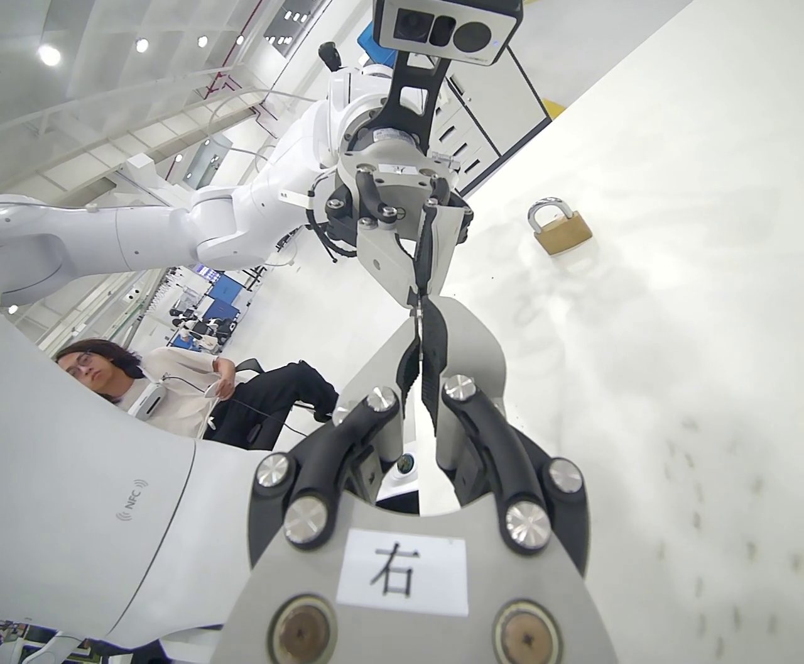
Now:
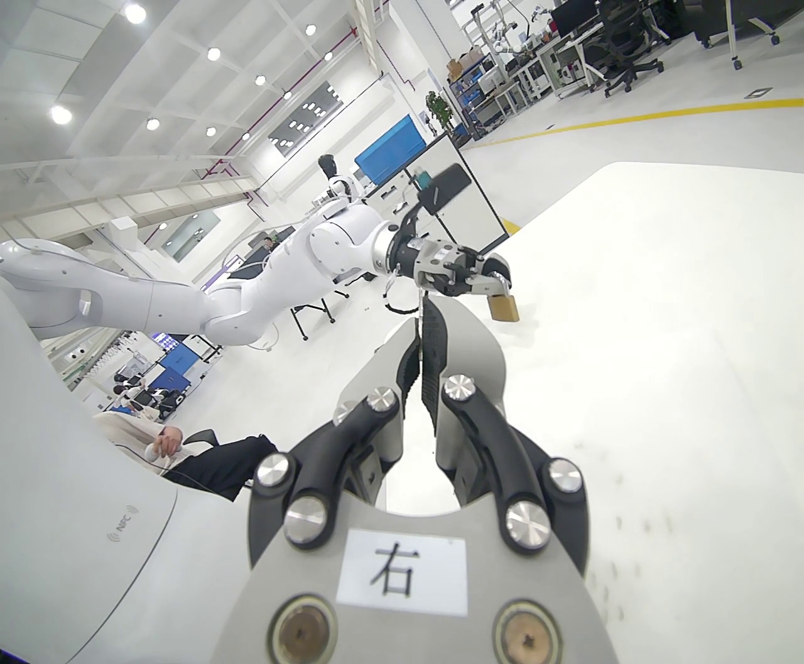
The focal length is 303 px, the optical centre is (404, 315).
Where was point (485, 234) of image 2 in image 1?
[523, 121]
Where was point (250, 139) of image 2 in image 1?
[245, 43]
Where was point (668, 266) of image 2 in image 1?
out of view
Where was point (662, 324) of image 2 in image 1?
out of view
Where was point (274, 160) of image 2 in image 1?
[274, 62]
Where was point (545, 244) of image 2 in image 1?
[625, 112]
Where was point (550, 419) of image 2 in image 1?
[638, 379]
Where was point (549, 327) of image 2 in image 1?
[636, 238]
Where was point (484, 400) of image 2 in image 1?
on the gripper
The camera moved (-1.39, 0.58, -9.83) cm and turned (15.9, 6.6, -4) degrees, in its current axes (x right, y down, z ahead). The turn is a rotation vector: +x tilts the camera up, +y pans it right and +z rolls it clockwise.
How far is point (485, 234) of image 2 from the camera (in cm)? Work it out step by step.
Same point in image 1: (523, 121)
Lens distortion: small
Without the rotation = (523, 121) rotated by (-15.9, -6.6, 4) degrees = (481, 234)
Disparity in x = 481 − 485 = -4 px, too small to triangulate
Depth by eye ≈ 210.6 cm
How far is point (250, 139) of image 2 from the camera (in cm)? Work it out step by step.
Same point in image 1: (245, 43)
Lens distortion: too large to triangulate
Depth by eye ≈ 549.9 cm
